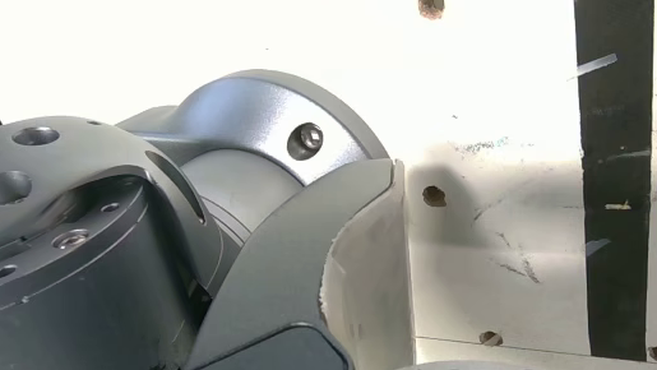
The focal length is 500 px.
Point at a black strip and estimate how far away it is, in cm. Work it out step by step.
Pixel: (616, 135)
Edges: (581, 139), (651, 141)
Size in the image = sqrt((651 - 581)**2 + (141 - 139)**2) = 70 px
True size ~ 2.0 cm
Depth = focal length * true size / size in the image = 500 * 2.0 / 70 = 14.3 cm
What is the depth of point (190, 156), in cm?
18.1
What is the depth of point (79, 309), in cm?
9.3
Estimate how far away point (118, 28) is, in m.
0.197
